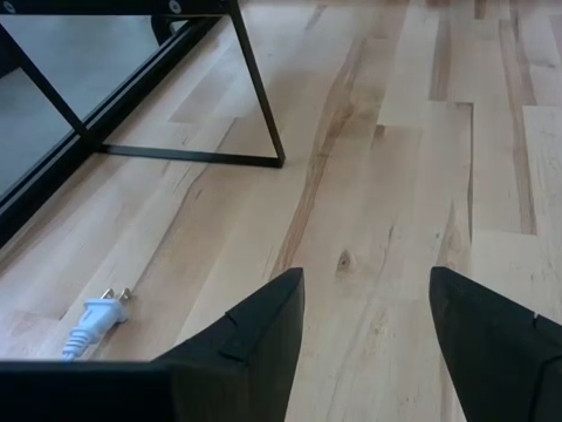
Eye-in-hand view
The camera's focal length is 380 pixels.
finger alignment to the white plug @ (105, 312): 15.3cm left / 8.1cm down
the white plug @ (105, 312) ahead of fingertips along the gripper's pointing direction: 10.2cm
